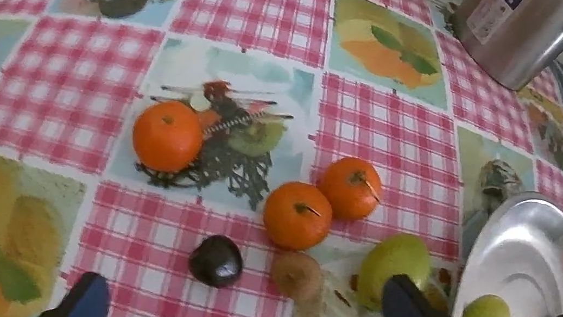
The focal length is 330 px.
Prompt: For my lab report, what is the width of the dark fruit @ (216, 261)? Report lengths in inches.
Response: 1.0 inches

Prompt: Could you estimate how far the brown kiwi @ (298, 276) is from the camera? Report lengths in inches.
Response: 6.4 inches

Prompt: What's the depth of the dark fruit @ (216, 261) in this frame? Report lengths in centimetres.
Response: 16.1 centimetres

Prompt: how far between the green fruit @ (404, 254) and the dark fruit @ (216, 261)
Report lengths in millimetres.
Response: 100 millimetres

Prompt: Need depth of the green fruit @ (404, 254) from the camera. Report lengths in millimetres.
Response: 161 millimetres

